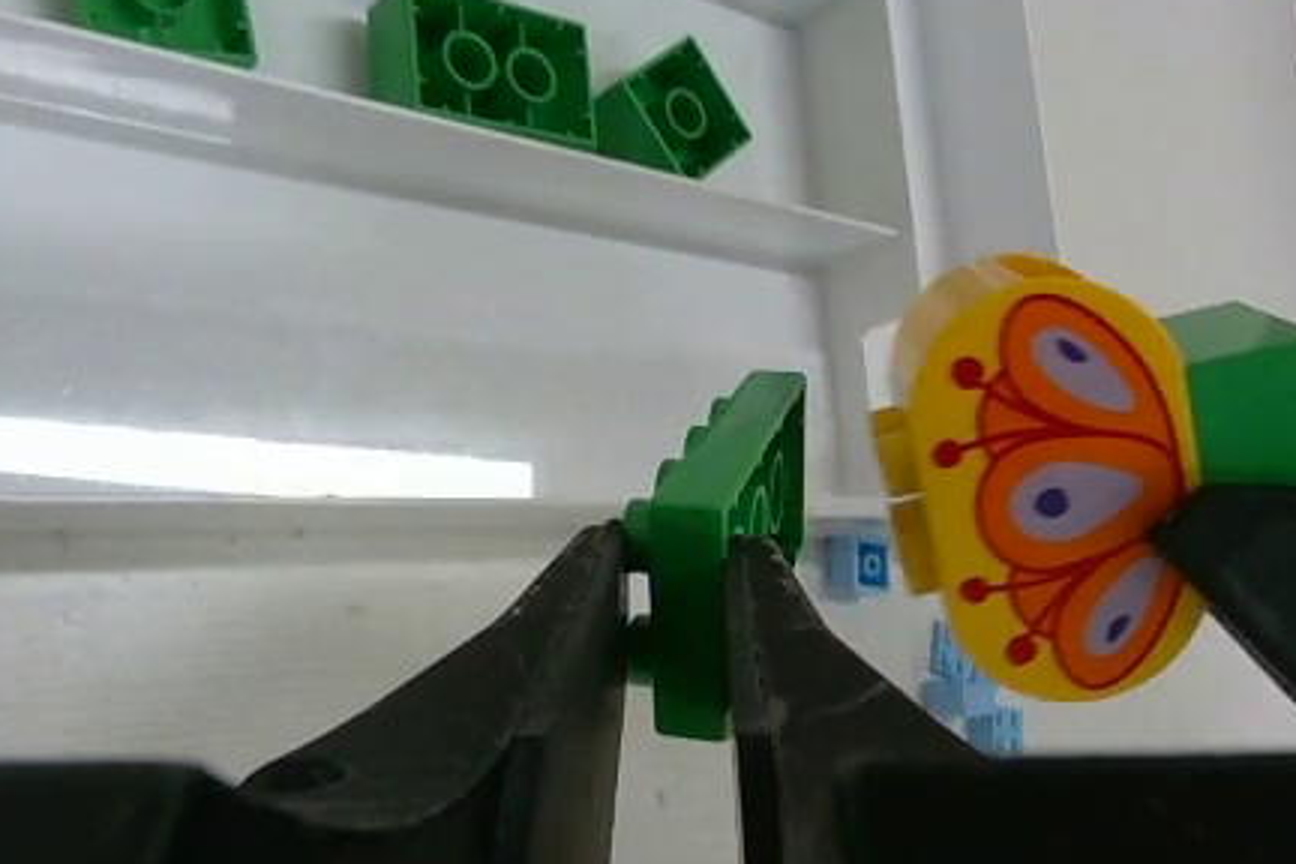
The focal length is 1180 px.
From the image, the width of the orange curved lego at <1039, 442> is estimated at 43 millimeters.
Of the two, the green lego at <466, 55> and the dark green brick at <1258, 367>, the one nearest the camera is the dark green brick.
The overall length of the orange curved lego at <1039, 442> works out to 67 millimeters.
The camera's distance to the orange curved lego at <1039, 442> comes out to 167 millimeters.
